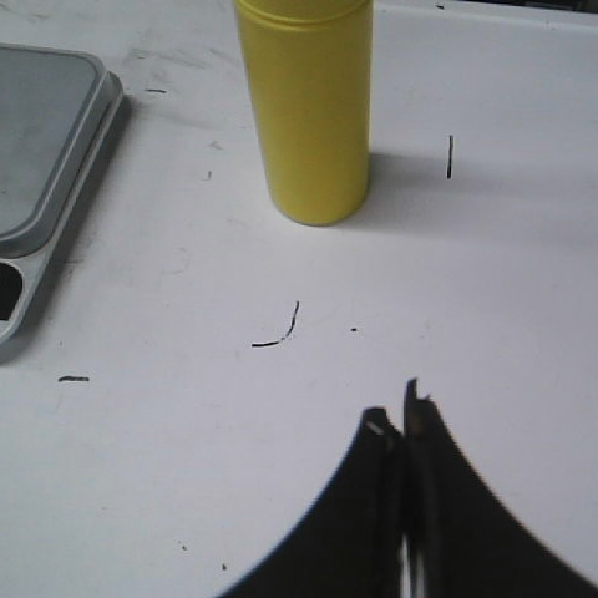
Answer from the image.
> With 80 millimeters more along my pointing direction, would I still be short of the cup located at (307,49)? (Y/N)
Y
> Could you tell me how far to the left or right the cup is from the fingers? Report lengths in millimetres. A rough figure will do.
left 40
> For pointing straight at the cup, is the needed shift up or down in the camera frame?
up
